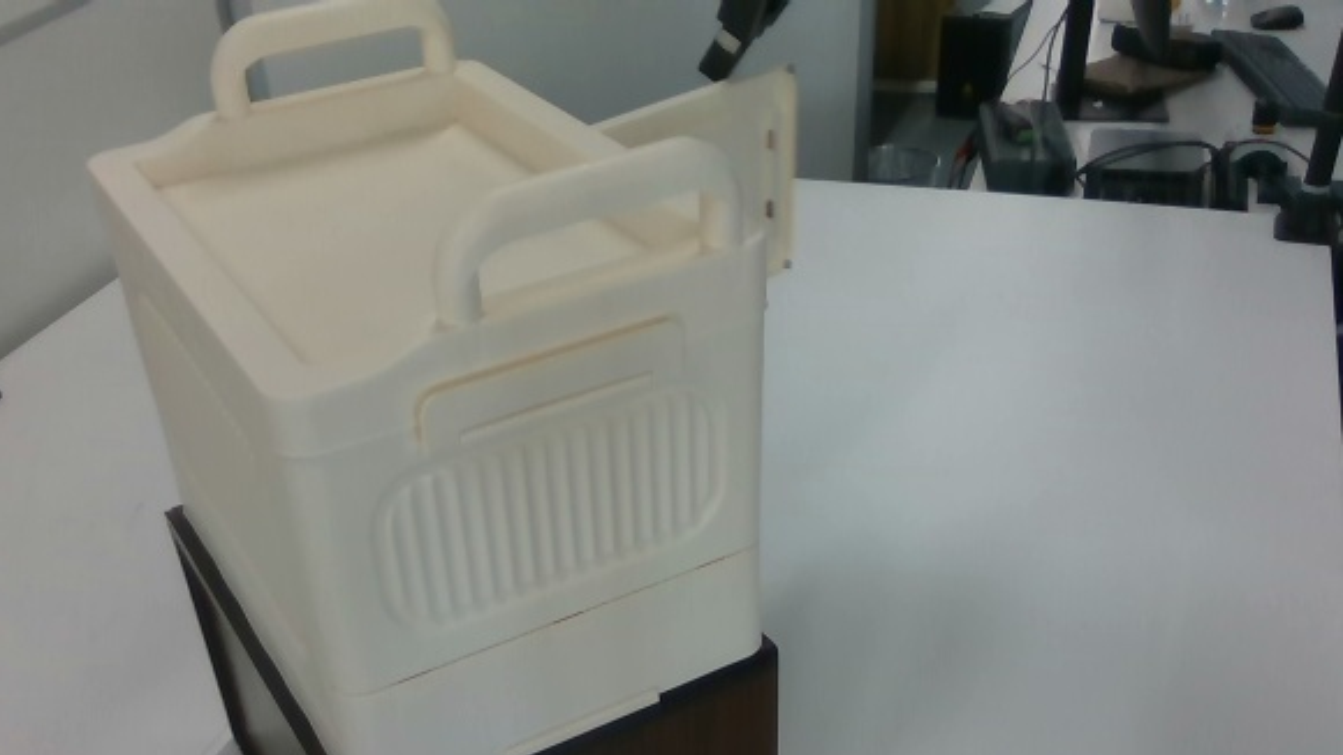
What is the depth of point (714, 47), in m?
1.00
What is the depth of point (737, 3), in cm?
95.1
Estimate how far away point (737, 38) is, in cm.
99.5
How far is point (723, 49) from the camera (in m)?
1.00
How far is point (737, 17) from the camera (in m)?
0.97
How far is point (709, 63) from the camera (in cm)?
101.2
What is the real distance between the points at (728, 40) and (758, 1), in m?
0.07
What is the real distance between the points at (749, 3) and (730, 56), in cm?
6.0
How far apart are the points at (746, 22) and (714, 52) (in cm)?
5.0
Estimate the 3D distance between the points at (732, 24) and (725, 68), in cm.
4.4
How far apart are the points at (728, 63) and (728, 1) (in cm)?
6.3
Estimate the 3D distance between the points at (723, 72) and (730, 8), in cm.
5.8
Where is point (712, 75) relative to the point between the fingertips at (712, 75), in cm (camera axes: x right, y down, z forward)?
-0.1, 0.2, -0.7
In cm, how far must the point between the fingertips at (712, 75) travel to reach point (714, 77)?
0.8
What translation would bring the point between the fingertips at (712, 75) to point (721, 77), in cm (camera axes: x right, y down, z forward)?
0.6, 0.5, -0.9
